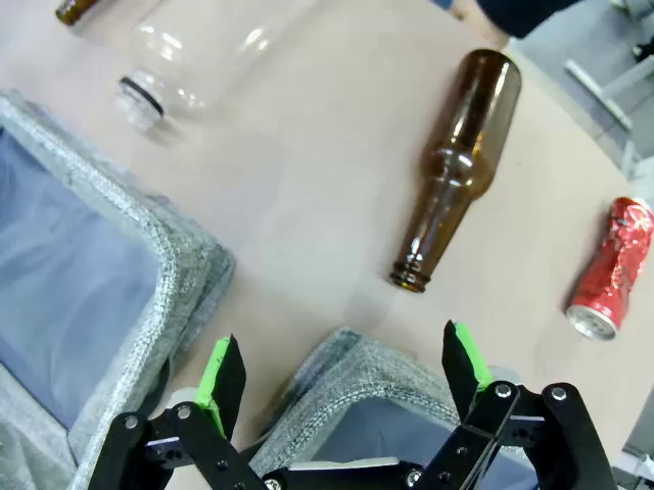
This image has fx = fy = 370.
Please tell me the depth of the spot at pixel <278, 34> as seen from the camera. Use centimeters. 26.5 centimeters
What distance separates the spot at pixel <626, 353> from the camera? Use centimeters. 28.2 centimeters
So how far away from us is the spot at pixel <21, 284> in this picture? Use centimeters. 22.4 centimeters
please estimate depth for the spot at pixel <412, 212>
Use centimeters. 26.4 centimeters
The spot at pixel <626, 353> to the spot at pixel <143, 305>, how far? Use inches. 17.2 inches
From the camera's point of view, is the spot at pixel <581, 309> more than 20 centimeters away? yes
